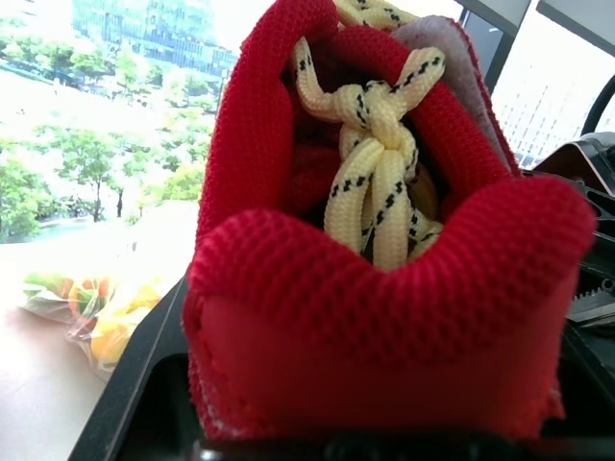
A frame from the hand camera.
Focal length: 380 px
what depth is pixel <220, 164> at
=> It's 61 mm away.
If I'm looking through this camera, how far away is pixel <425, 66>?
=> I'd say 67 mm.
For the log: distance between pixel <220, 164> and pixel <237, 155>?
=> Looks like 3 mm.
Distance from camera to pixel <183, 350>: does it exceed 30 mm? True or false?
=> True.
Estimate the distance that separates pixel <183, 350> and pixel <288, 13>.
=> I get 61 mm.
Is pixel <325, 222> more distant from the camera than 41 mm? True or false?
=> True.
